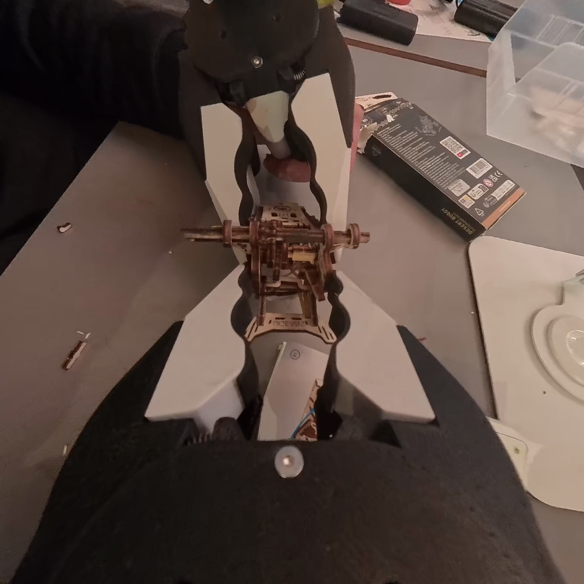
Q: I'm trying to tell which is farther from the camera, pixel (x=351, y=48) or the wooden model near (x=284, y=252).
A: Looking at pixel (x=351, y=48) and the wooden model near (x=284, y=252), the one further back is pixel (x=351, y=48).
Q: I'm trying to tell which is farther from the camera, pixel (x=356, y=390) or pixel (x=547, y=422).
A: Looking at pixel (x=356, y=390) and pixel (x=547, y=422), the one further back is pixel (x=547, y=422).
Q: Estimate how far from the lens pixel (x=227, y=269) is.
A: Seen from the camera, pixel (x=227, y=269) lies at a depth of 8.3 inches.
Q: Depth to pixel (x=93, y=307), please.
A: The camera sees pixel (x=93, y=307) at a depth of 7.3 inches.
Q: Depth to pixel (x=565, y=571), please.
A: The range from the camera to pixel (x=565, y=571) is 6.0 inches.
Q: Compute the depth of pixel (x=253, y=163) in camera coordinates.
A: From the lens, pixel (x=253, y=163) is about 7.6 inches away.
